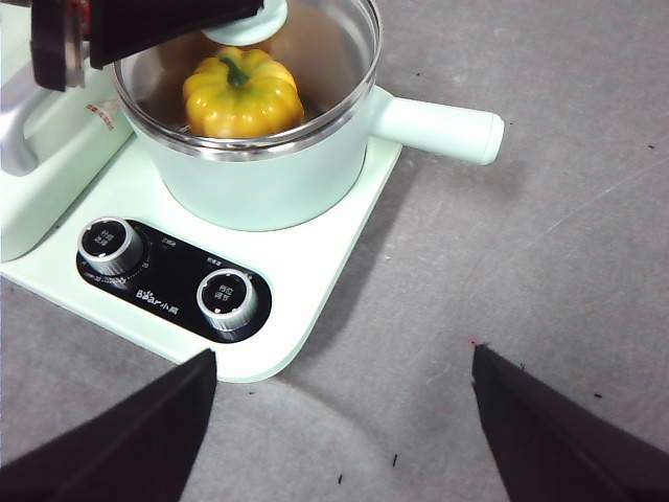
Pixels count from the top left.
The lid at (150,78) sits thirty-one centimetres from the camera.
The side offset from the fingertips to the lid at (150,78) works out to twelve centimetres left.
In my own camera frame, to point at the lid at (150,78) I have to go up.
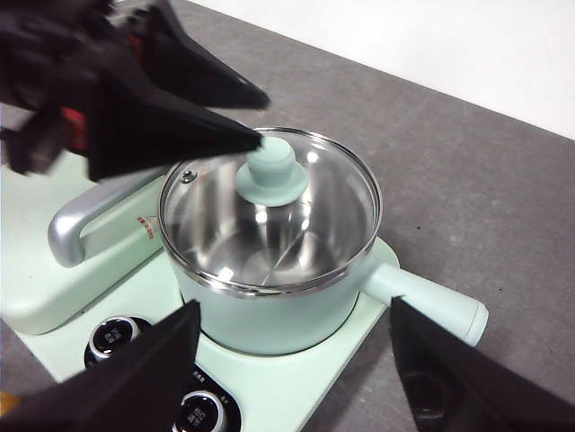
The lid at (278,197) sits twenty-six centimetres from the camera.
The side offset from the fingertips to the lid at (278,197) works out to one centimetre left.
